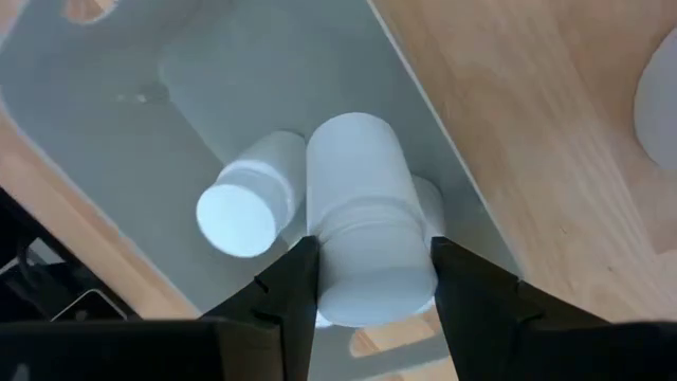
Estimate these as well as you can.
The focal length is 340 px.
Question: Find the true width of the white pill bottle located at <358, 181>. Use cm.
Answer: About 3.6 cm.

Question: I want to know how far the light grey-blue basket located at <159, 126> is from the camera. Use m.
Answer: About 0.189 m.

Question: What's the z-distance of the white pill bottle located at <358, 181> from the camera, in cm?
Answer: About 10.4 cm.

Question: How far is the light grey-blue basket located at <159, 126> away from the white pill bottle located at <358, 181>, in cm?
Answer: About 14.0 cm.

